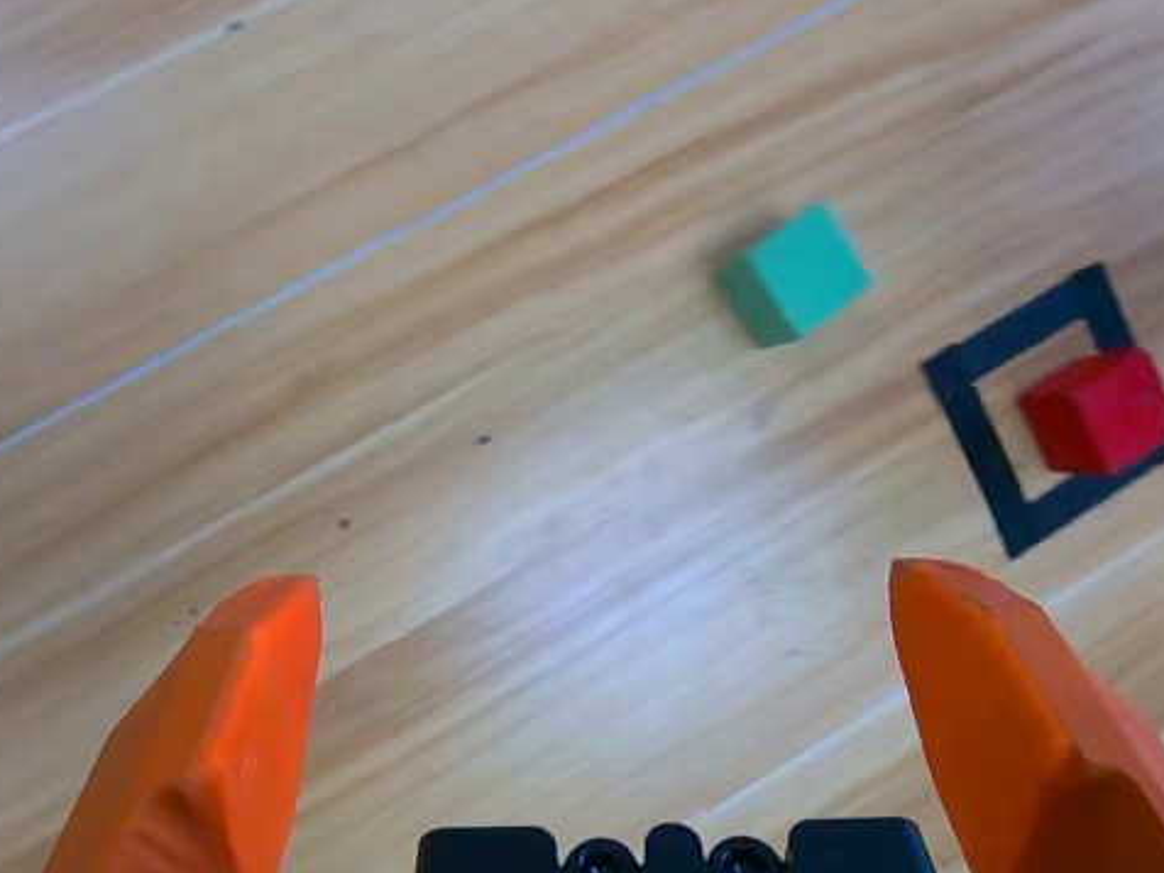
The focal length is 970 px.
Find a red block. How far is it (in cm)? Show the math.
Position in the image: (1101, 414)
Endpoints: (1078, 363), (1125, 468)
Apparent size = √((1125 − 1078)² + (468 − 363)²) = 115 px
Physical size ≈ 5.2 cm
Distance from the camera = focal length × physical size ÷ apparent size = 970 × 5.2 ÷ 115 = 43.9 cm
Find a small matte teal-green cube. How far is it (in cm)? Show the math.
Position in the image: (803, 272)
Endpoints: (741, 316), (852, 242)
Apparent size = √((852 − 741)² + (316 − 242)²) = 133 px
Physical size ≈ 5.2 cm
Distance from the camera = focal length × physical size ÷ apparent size = 970 × 5.2 ÷ 133 = 37.9 cm
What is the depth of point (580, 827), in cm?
42.4
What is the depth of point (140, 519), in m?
0.380
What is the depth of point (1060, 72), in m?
0.427
